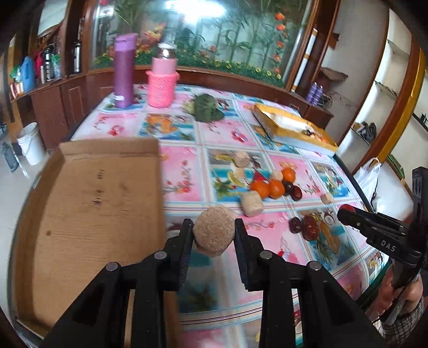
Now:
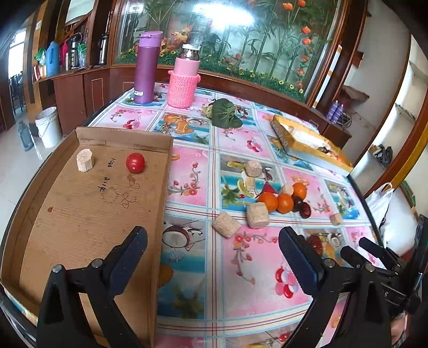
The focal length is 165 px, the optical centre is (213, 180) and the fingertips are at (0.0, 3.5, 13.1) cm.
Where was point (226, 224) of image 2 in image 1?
[223, 216]
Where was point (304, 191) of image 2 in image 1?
[292, 175]
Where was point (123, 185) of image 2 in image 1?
[117, 195]
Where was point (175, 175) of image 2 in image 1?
[167, 175]
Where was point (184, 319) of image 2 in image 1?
[201, 312]
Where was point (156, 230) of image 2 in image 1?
[157, 233]
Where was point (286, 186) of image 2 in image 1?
[275, 172]
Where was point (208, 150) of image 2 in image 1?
[195, 146]
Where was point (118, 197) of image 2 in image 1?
[113, 208]
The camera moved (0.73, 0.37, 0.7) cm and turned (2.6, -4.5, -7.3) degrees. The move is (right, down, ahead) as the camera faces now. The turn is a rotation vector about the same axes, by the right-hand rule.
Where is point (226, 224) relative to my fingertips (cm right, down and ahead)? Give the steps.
Same point in image 1: (223, 216)
Lens distortion: small
Corrected for the turn = (223, 216) rotated by (-2.6, 4.5, 7.3) degrees = (231, 226)
Disparity in x = 231 - 226 = 5 px, too small to triangulate
Depth ≈ 19.2 cm
Right of the camera ≈ 1.5 cm
Down from the camera ≈ 5.4 cm
Offset = (right, down, depth) - fingertips = (1.5, 5.4, 19.2) - (0.0, 3.5, 13.1) = (1.5, 1.9, 6.1) cm
Between the fingers? no
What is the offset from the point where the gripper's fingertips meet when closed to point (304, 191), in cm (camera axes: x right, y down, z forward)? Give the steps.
Same point in image 1: (292, 175)
Lens distortion: too large to triangulate
Depth ≈ 26.9 cm
Right of the camera ≈ 16.6 cm
Down from the camera ≈ 2.1 cm
Offset = (right, down, depth) - fingertips = (16.6, 2.1, 26.9) - (0.0, 3.5, 13.1) = (16.6, -1.4, 13.8) cm
Between the fingers? no
